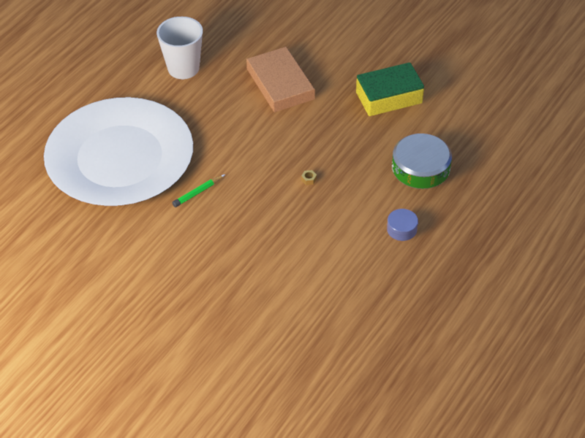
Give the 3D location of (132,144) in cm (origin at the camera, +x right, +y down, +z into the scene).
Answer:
(-23.8, -11.1, 180.5)

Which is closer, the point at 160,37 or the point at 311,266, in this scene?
the point at 311,266

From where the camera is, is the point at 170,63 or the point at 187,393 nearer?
the point at 187,393

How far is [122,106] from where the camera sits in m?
1.844

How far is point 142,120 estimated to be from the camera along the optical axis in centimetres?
183.2

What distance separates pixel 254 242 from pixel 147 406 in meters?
0.294

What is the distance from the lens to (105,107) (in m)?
1.842

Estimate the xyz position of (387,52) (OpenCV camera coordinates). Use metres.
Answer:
(0.153, -0.267, 1.937)

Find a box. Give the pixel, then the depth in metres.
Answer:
(280,79), 1.866 metres

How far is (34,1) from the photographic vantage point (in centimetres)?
202.6

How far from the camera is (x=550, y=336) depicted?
5.189 ft

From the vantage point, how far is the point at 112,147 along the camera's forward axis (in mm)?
1803

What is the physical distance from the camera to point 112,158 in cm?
178.8

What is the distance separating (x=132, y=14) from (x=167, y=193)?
40.2 centimetres

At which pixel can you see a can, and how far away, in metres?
[421, 160], 1.736 metres

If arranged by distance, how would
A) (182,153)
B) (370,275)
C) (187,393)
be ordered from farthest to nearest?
1. (182,153)
2. (370,275)
3. (187,393)

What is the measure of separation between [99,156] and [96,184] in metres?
0.056

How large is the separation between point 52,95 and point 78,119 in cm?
8.5

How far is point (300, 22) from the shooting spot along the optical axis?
1985 mm
